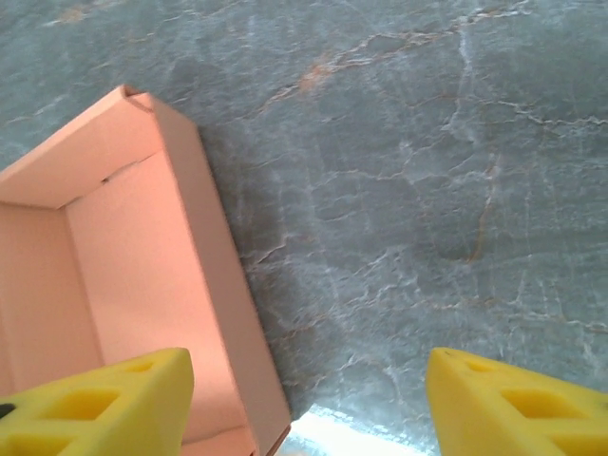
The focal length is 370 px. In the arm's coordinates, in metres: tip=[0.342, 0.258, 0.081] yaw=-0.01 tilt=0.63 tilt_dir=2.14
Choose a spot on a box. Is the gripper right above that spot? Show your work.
Box: pixel (121, 270)
Where the gripper would land: (365, 319)
Offset right in the picture ≈ -0.132 m
Offset up in the picture ≈ 0.018 m
Picture right, in the arm's axes = (cos(yaw), sin(yaw)) = (cos(-0.01), sin(-0.01)) = (1.000, -0.010)
Picture up, in the arm's axes = (-sin(yaw), cos(yaw)) = (0.010, 1.000)
Move = offset right * picture right + offset up * picture up = -0.132 * (1.000, -0.010) + 0.018 * (0.010, 1.000) = (-0.132, 0.019) m
Goal = tip + move = (0.342, 0.258) + (-0.132, 0.019) = (0.210, 0.277) m
Distance to move = sqrt((-0.132)^2 + 0.019^2) = 0.133 m
Lined up (within 0.02 m)? 0.133 >= 0.02, so no
